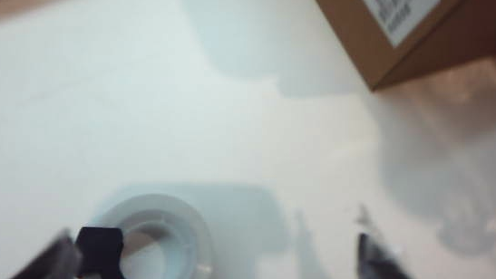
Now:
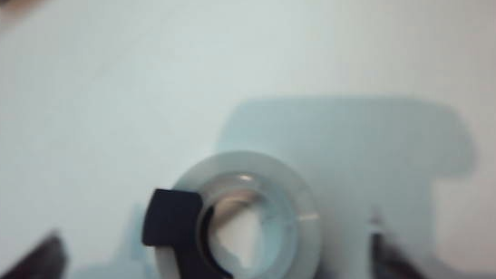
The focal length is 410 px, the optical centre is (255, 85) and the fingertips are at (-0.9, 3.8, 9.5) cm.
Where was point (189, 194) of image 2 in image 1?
[112, 229]
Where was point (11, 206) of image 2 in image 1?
out of view
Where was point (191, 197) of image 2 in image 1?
[114, 231]
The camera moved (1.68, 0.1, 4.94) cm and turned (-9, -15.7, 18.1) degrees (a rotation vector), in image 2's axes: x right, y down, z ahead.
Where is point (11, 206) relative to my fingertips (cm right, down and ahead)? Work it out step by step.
In image 1: out of view, so can't triangulate
Depth by eye ≈ 14.4 cm
Right of the camera = (x - centre x) * depth / focal length = (11 - 255) * 14.4 / 410 = -8.6 cm
Down from the camera = (y - centre y) * depth / focal length = (206 - 85) * 14.4 / 410 = 4.2 cm
From the fingertips = (right, down, depth) - fingertips = (-8.6, 4.2, 14.4) - (-0.9, 3.8, 9.5) = (-7.7, 0.4, 4.9) cm
If I closed now, would that point be between the fingertips? no
